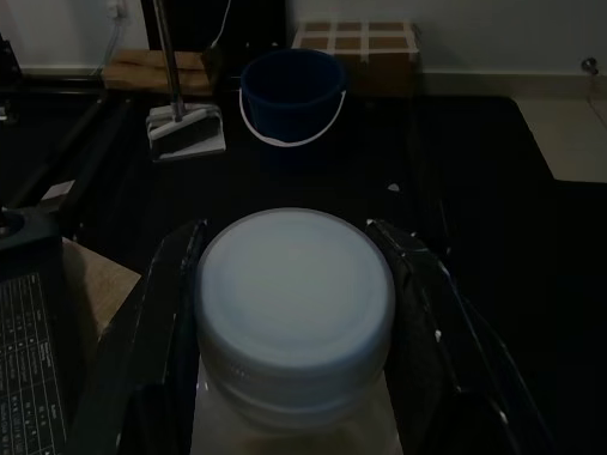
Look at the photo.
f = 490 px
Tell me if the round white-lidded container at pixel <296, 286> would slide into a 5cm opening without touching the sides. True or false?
true

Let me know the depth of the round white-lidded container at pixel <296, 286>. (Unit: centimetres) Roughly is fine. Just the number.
8

